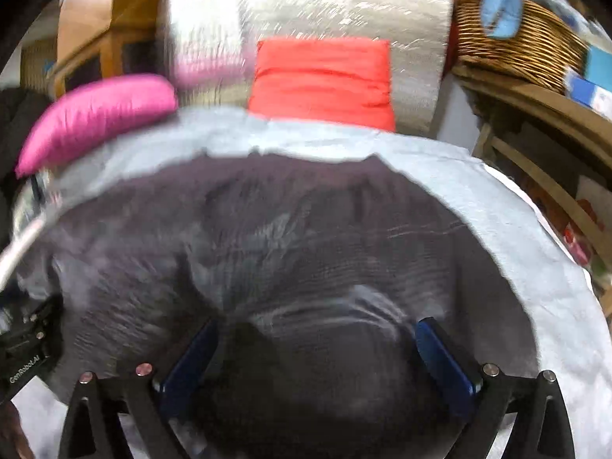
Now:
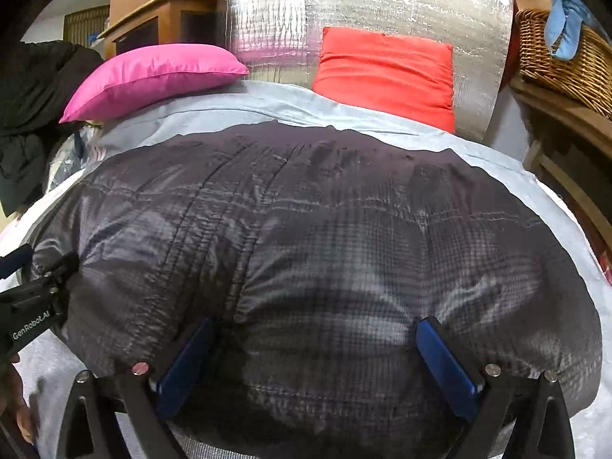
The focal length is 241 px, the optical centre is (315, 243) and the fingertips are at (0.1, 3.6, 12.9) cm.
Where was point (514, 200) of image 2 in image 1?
[428, 203]
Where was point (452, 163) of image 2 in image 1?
[371, 172]
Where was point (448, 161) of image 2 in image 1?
[369, 169]
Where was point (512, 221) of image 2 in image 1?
[425, 230]
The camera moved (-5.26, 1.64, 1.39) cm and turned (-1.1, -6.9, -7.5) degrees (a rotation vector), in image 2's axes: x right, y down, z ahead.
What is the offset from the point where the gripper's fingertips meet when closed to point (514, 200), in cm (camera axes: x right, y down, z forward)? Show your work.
Same point in image 1: (428, 203)
Lens distortion: too large to triangulate
Depth by eye ≈ 16.1 cm
Right of the camera ≈ 18.1 cm
Down from the camera ≈ -3.9 cm
Offset = (right, down, depth) - fingertips = (18.1, -3.9, 16.1) - (0.1, 3.6, 12.9) = (18.0, -7.5, 3.2) cm
Is that point where the fingertips would close? no
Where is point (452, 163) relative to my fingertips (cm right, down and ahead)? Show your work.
Same point in image 1: (371, 172)
Lens distortion: too large to triangulate
Depth by eye ≈ 20.7 cm
Right of the camera ≈ 14.0 cm
Down from the camera ≈ -8.2 cm
Offset = (right, down, depth) - fingertips = (14.0, -8.2, 20.7) - (0.1, 3.6, 12.9) = (13.9, -11.8, 7.8) cm
Is that point where the fingertips would close? no
